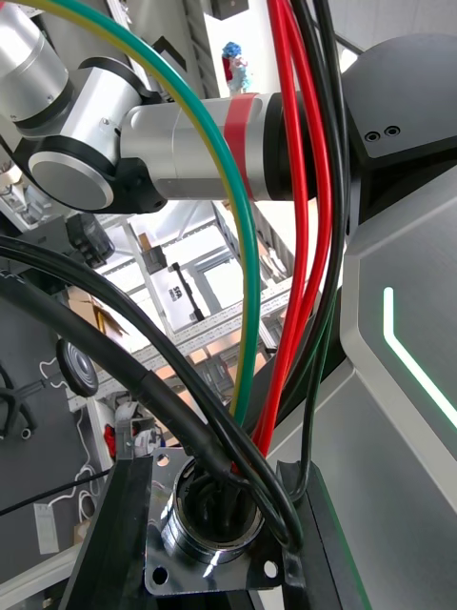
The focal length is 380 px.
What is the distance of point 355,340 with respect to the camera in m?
0.158

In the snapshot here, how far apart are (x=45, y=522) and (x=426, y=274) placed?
9.744 ft

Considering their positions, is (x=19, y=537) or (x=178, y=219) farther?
(x=178, y=219)

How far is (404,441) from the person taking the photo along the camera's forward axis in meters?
0.144

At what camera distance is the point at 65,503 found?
8.543ft

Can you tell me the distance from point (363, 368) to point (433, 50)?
0.248 m

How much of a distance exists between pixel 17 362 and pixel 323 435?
7.557ft

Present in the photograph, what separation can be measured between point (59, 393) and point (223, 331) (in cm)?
138.2

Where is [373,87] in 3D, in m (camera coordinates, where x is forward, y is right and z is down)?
(0.263, 0.106, -0.154)

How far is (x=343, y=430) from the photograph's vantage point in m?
0.159

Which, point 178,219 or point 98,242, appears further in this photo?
point 178,219

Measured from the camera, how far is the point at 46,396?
253.6 centimetres

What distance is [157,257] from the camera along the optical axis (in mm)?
3972

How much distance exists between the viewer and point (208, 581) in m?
0.083

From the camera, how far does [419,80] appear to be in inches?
10.04

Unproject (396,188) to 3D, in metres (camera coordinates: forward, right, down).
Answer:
(0.255, 0.117, -0.079)

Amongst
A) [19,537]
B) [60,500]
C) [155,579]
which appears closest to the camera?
[155,579]

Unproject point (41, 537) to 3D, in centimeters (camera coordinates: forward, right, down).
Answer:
(238.6, -118.8, 151.1)

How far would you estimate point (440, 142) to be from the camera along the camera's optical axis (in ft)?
0.761

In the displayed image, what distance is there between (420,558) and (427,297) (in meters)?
0.096

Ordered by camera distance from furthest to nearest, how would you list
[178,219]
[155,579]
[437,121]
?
1. [178,219]
2. [437,121]
3. [155,579]

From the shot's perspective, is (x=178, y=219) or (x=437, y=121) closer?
(x=437, y=121)

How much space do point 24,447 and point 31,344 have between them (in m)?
0.615
